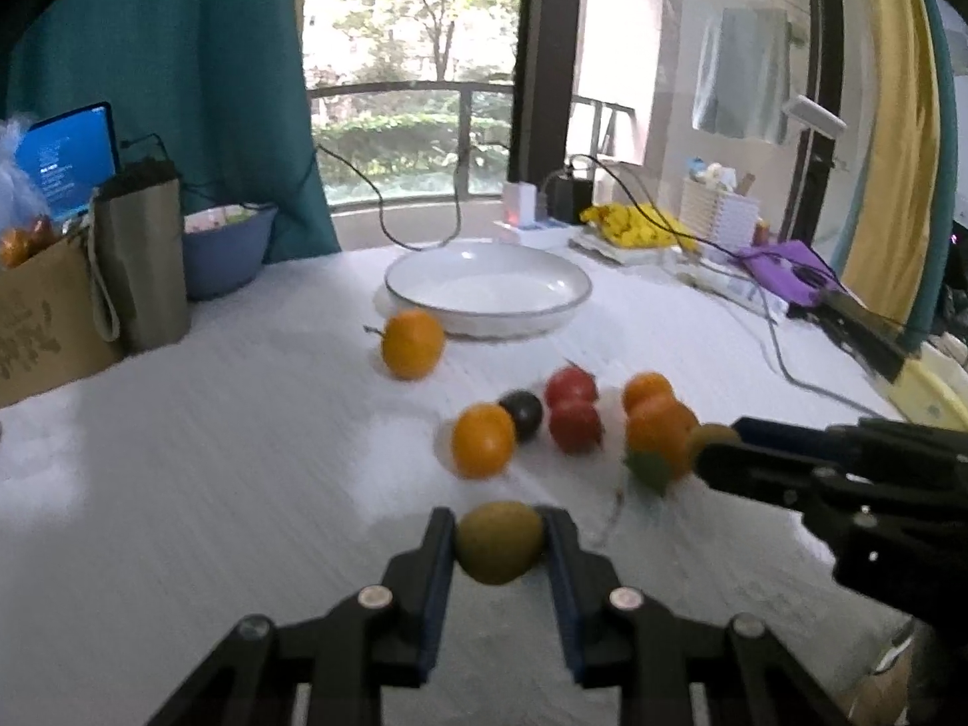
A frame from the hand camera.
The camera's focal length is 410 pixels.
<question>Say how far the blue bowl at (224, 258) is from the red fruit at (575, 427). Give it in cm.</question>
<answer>roughly 37.3 centimeters</answer>
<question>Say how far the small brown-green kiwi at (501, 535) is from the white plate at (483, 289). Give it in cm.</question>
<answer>roughly 30.0 centimeters</answer>
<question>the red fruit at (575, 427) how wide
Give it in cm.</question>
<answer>roughly 2.7 centimeters</answer>
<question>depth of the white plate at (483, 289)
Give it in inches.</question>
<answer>roughly 14.4 inches</answer>
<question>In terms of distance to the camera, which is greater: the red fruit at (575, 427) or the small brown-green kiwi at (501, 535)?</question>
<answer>the red fruit</answer>
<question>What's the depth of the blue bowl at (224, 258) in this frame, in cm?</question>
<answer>roughly 32.0 centimeters</answer>
